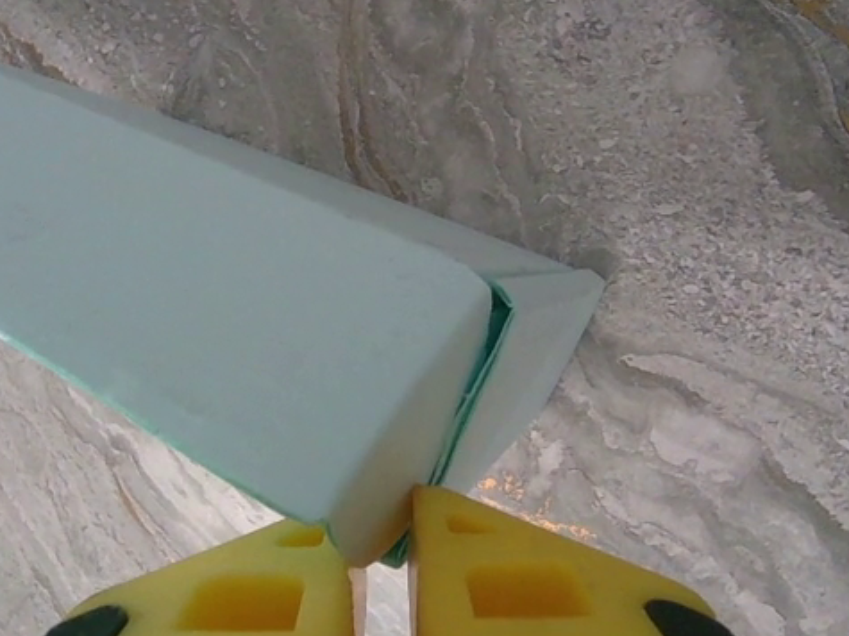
Please give the horizontal and the vertical move that line up the jaws with the box at (163,284). Give it in centimeters. Just the number. Positive means right and down.
[-2.9, -3.0]
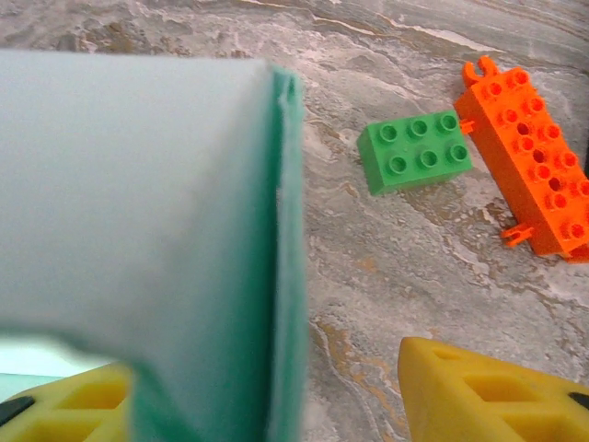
Please give the horizontal and the vertical move that line up the jaws with the orange brick at (529,157). Give it in centimeters. Just the number. Count right and down as positive.
[11.8, -2.4]
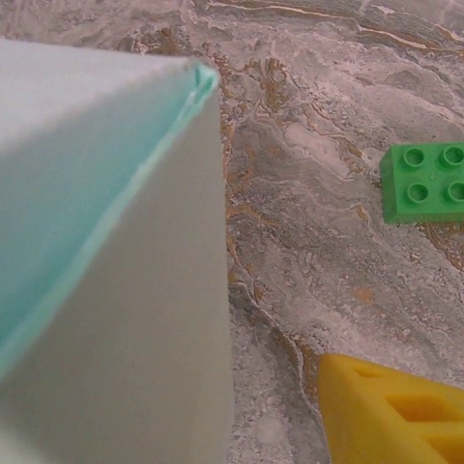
Please give the horizontal and the vertical move that line up the jaws with the green brick at (449,182). Give it in centimeters. Just the number. Count right and down as positive.
[10.1, -2.3]
